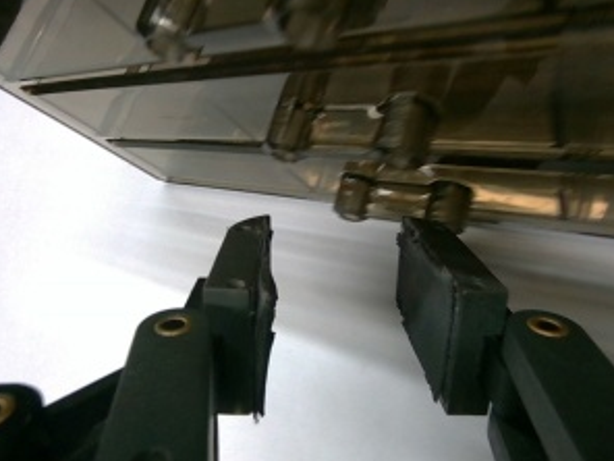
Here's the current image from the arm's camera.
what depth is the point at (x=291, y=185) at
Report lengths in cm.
14.3 cm.
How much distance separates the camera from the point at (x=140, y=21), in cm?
6.4 cm.
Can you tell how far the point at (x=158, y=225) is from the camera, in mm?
188 mm.
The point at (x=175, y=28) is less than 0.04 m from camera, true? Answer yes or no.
No.
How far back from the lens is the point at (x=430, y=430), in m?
0.110 m.
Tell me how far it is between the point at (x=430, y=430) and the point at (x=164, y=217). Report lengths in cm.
13.0 cm.
